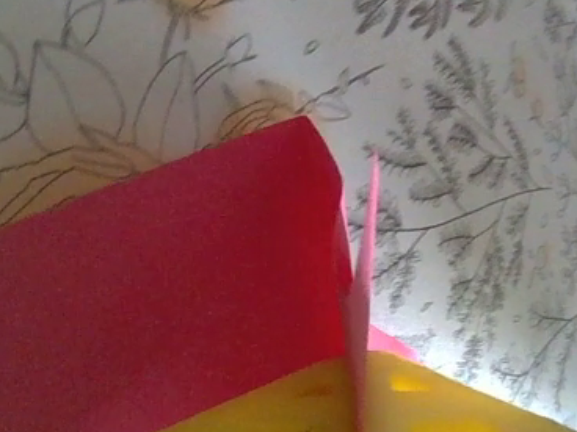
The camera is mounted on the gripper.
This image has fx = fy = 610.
**How far away does the pink-red paper plane at <110, 334> sit from the point where this was shot (millimeters)? A rough figure will do. Number only.**
100

**How distant is the surface at <507, 332> from the pink-red paper plane at <110, 334> (millimeters)? A rough figure will do. Number only.**
144

**please estimate depth for the flowery table at <502, 68>
[millimeters] A rough figure will do. Number only.**
194

